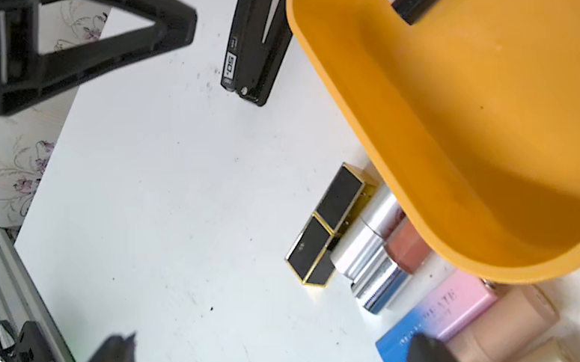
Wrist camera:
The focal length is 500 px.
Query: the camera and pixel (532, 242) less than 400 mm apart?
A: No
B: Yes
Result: B
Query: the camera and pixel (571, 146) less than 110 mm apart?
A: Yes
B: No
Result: B
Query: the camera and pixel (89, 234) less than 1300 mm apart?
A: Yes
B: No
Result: A
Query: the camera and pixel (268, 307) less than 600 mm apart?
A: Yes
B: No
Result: A
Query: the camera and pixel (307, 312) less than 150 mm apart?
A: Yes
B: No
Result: B
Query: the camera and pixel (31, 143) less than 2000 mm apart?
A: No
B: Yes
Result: B
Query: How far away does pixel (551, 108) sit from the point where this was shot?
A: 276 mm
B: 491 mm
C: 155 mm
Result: A
